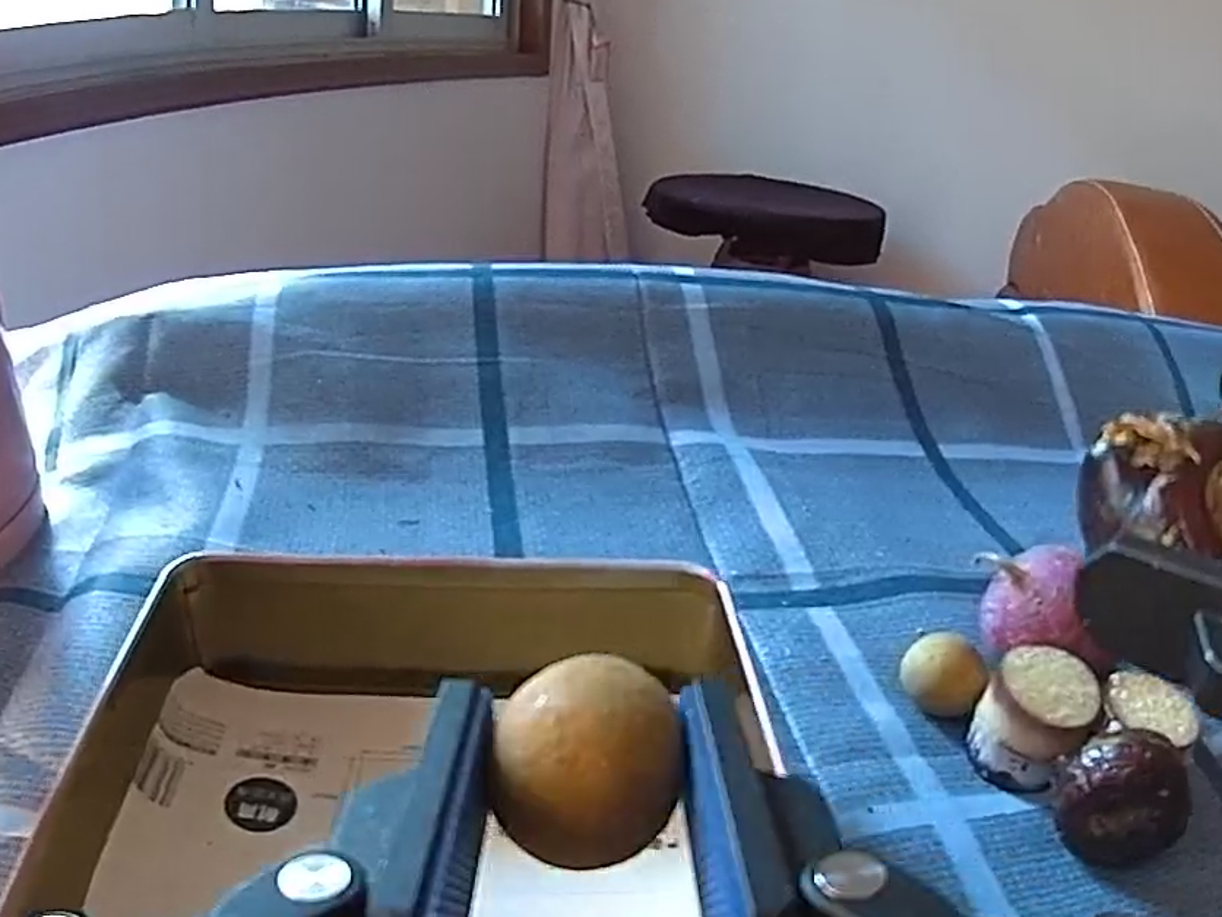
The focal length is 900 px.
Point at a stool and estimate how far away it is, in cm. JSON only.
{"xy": [765, 221], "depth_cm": 198.4}
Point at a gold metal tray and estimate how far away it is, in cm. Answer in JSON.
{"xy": [450, 587], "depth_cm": 23.3}
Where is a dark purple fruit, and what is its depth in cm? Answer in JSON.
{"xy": [1123, 799], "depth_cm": 18.7}
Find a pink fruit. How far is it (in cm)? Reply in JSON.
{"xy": [1035, 601], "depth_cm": 24.4}
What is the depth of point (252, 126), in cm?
132.7
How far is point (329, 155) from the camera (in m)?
1.54
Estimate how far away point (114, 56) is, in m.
1.07
